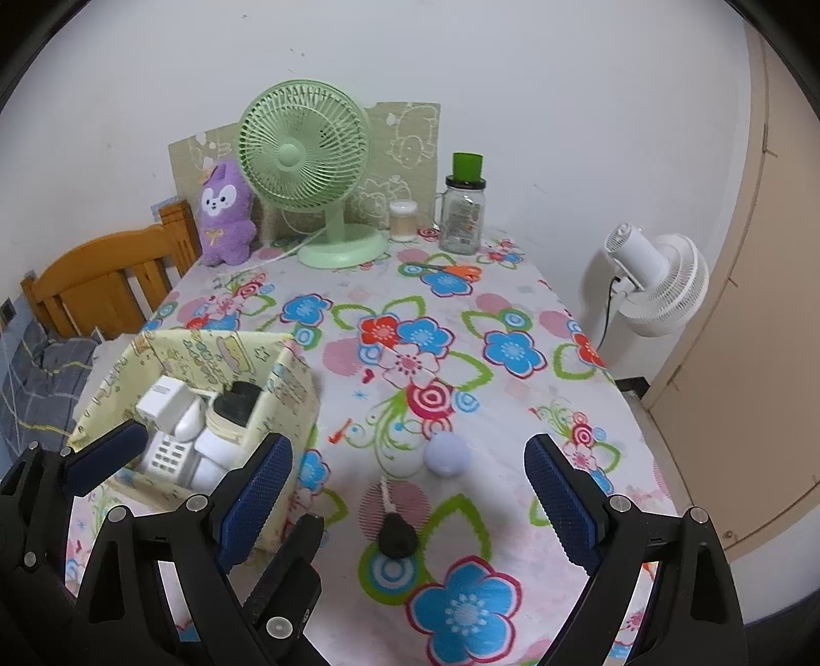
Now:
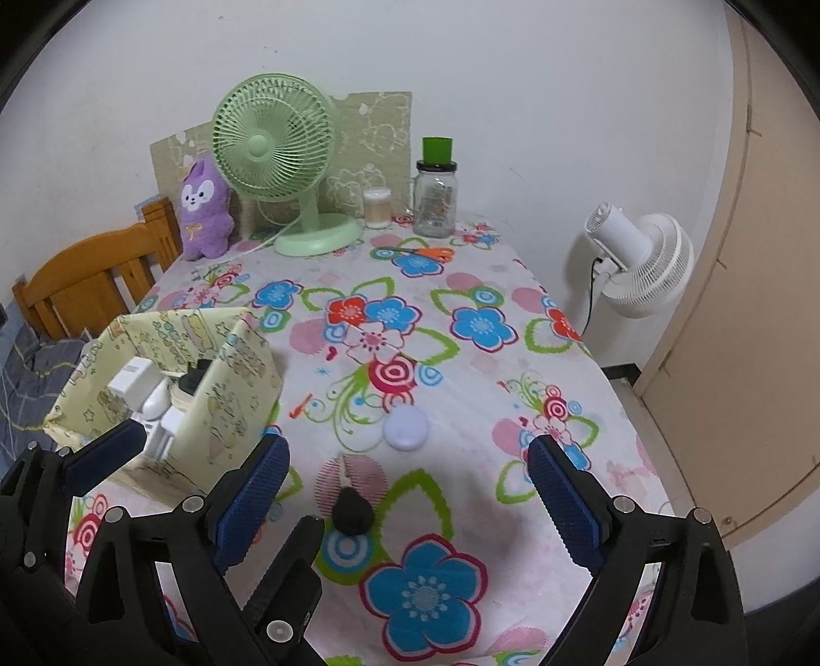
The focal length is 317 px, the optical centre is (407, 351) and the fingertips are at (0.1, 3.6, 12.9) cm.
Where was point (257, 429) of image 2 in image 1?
[299, 455]
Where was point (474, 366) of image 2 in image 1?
[508, 392]
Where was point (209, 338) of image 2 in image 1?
[246, 361]
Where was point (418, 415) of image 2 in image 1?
[457, 442]
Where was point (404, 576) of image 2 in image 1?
[447, 595]
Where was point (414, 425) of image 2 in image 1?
[454, 452]
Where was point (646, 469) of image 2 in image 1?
[661, 491]
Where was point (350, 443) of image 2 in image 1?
[392, 469]
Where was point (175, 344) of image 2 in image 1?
[207, 364]
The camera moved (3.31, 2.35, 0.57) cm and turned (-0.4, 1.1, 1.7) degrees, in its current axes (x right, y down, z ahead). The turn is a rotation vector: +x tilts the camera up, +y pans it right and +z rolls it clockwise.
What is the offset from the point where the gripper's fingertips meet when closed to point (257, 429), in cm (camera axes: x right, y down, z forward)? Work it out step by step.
Match in image 1: (299, 455)
Lens distortion: too large to triangulate
Estimated depth ~ 24.2 cm
Right of the camera ~ -12.8 cm
Down from the camera ~ 6.6 cm
From the fingertips = (right, down, depth) - fingertips = (-12.8, 6.6, 24.2) - (0.1, 3.6, 12.9) = (-12.9, 3.0, 11.3) cm
Between the fingers? no
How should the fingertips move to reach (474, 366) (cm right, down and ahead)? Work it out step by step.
Match in image 1: (508, 392)
Lens distortion: too large to triangulate
Estimated depth ~ 32.0 cm
Right of the camera = (x - centre x) * depth / focal length = (474 - 407) * 32.0 / 317 = 6.8 cm
Down from the camera = (y - centre y) * depth / focal length = (366 - 351) * 32.0 / 317 = 1.5 cm
From the fingertips = (right, down, depth) - fingertips = (6.8, 1.5, 32.0) - (0.1, 3.6, 12.9) = (6.7, -2.1, 19.1) cm
Between the fingers? no
